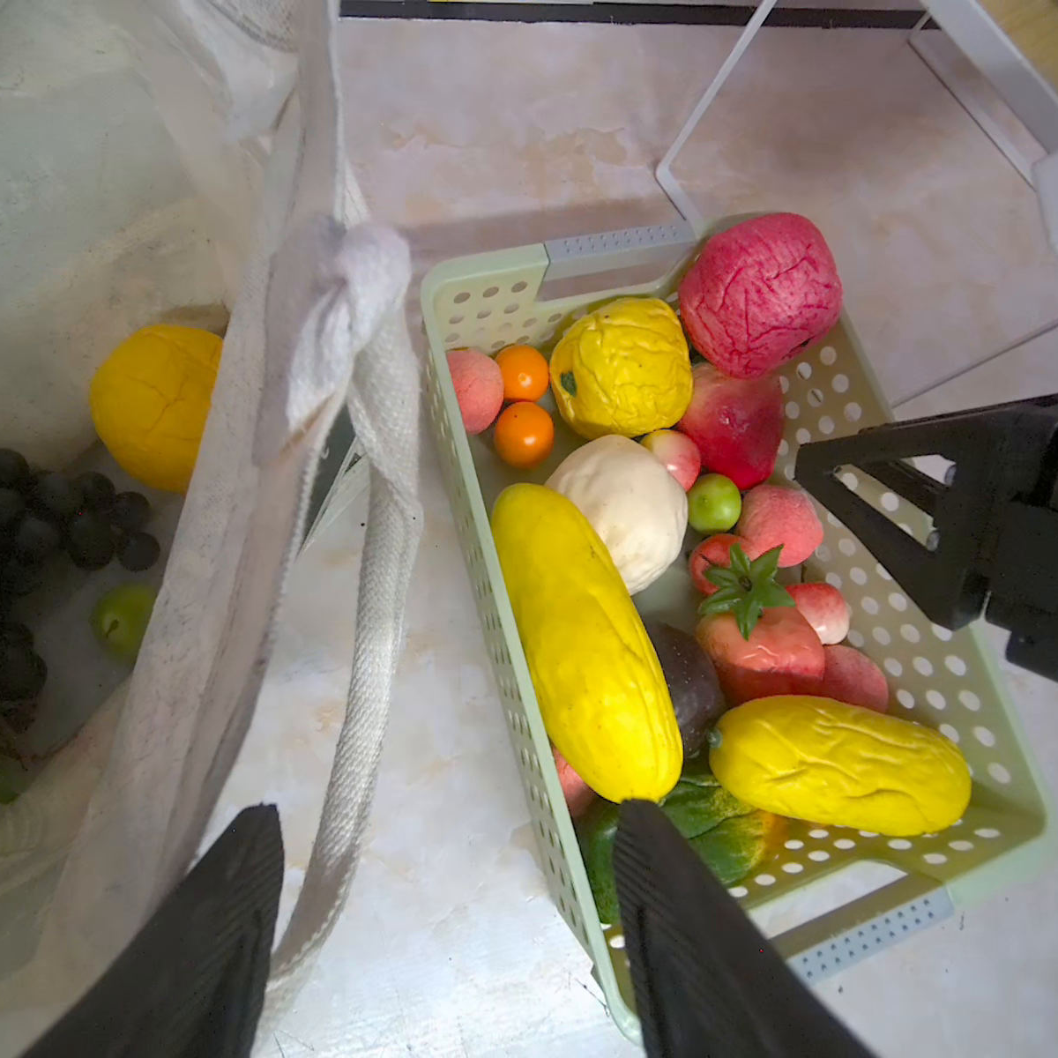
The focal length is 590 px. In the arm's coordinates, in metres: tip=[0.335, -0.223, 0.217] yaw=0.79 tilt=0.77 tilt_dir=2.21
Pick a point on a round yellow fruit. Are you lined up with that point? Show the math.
Round yellow fruit: pixel (154, 404)
Spot straight below the gripper: (378, 744)
Gap right in the image ~ -0.098 m
Gap up in the image ~ 0.131 m
Image right, in the arm's axes = (cos(yaw), sin(yaw)) = (cos(0.79), sin(0.79)) = (0.704, 0.710)
Image up, in the arm's axes = (-sin(yaw), cos(yaw)) = (-0.710, 0.704)
Move = gap right * image right + gap up * image up = -0.098 * (0.704, 0.710) + 0.131 * (-0.710, 0.704) = (-0.162, 0.023) m
New position = tip + move = (0.335, -0.223) + (-0.162, 0.023) = (0.173, -0.200) m
Distance to move = sqrt((-0.162)**2 + 0.023**2) = 0.164 m
Lined up (within 0.02 m)? 0.164 >= 0.02, so no
